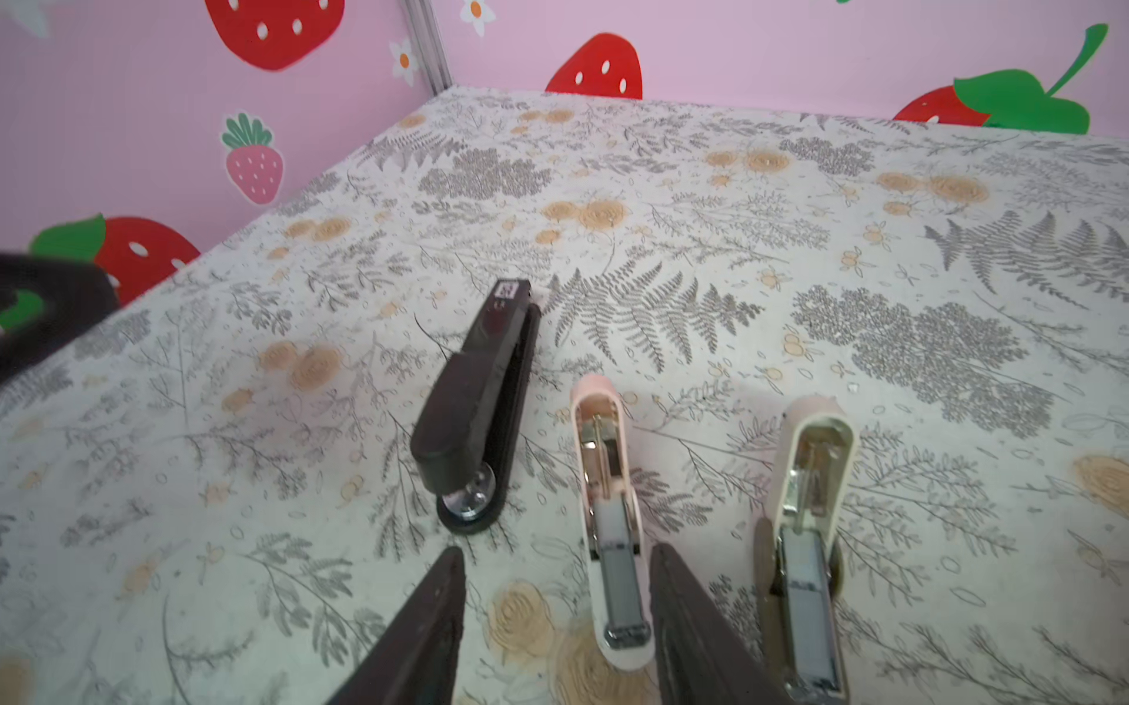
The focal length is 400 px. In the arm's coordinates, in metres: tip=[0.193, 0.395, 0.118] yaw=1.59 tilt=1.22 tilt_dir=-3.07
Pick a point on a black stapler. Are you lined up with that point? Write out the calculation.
Black stapler: at (464, 436)
Going straight down, the gripper lands at: (589, 642)
Offset right in the picture ≈ -0.045 m
Offset up in the picture ≈ 0.063 m
Picture right, in the arm's axes = (cos(yaw), sin(yaw)) = (cos(1.59), sin(1.59)) = (-0.019, 1.000)
Picture up, in the arm's axes = (-sin(yaw), cos(yaw)) = (-1.000, -0.019)
Move = offset right × picture right + offset up × picture up = -0.045 × (-0.019, 1.000) + 0.063 × (-1.000, -0.019) = (-0.062, -0.046) m
New position = tip + move = (0.193, 0.395) + (-0.062, -0.046) = (0.131, 0.349) m
Length of the move = √((-0.062)² + (-0.046)²) = 0.077 m
Lined up (within 0.02 m)? 0.077 ≥ 0.02, so no
